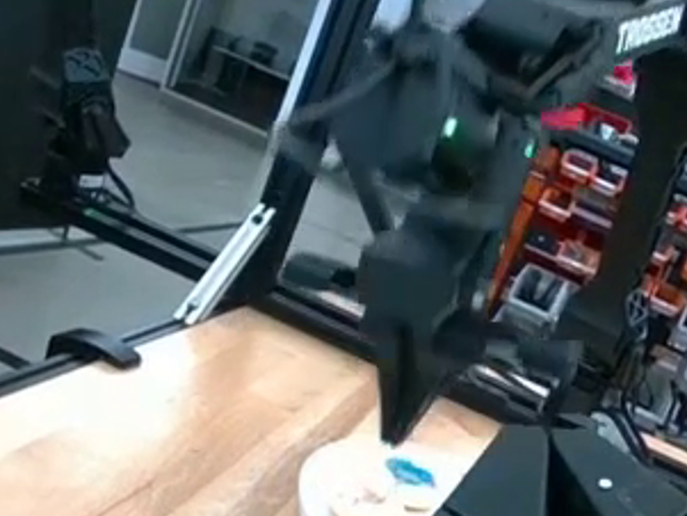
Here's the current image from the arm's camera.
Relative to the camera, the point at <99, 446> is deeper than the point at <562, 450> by three hundred seventy-seven millimetres.
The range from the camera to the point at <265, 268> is seven hundred eighty millimetres.
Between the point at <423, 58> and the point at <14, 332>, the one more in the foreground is the point at <423, 58>.
